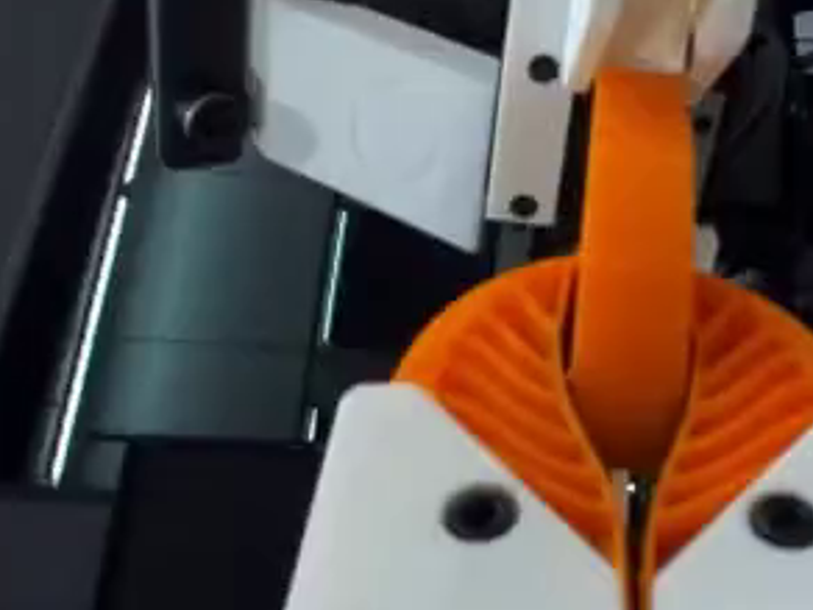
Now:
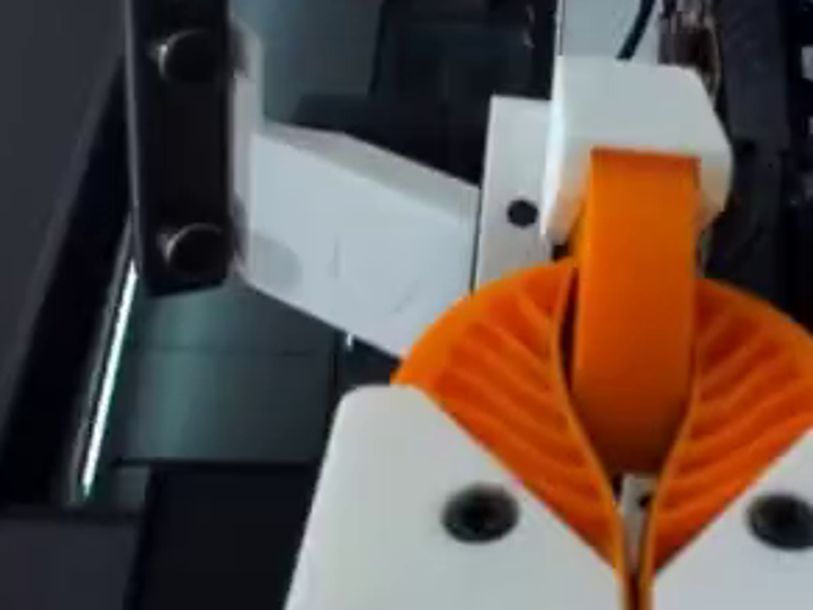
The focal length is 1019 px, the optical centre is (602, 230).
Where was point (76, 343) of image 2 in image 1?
[51, 323]
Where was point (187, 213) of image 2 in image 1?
[205, 85]
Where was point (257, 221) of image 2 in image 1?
[275, 92]
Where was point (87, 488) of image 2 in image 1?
[60, 467]
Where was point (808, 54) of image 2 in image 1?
[799, 21]
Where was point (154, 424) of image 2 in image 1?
[131, 400]
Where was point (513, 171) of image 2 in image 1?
[535, 28]
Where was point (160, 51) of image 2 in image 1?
out of view
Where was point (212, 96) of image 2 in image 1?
out of view
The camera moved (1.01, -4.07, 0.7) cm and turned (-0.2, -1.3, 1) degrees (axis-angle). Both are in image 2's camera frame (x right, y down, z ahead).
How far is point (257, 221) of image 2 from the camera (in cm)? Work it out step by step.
Match in image 1: (275, 92)
Lens distortion: small
With the camera's turn undone = (275, 92) rotated by (0.2, 1.3, -1) degrees = (298, 95)
Parallax in y = 95 - 221 = -126 px
Pixels from centre = 95 - 230 = -135 px
Depth = (focal length * move down - pixels from centre * move ahead) / parallax = (1019 * (-4.07) - (-135) * 0.7) / (-126) = (-4147.33 - (-94.5)) / (-126) = -4052.83 / (-126) = 32.2 cm
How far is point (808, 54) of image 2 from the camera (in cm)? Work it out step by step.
Match in image 1: (799, 21)
Lens distortion: small
With the camera's turn undone = (799, 21) rotated by (0.2, 1.3, -1) degrees = (820, 13)
Parallax in y = 13 - 54 = -41 px
Pixels from centre = 13 - 230 = -217 px
Depth = (focal length * move down - pixels from centre * move ahead) / parallax = (1019 * (-4.07) - (-217) * 0.7) / (-41) = (-4147.33 - (-151.9)) / (-41) = -3995.43 / (-41) = 97.4 cm
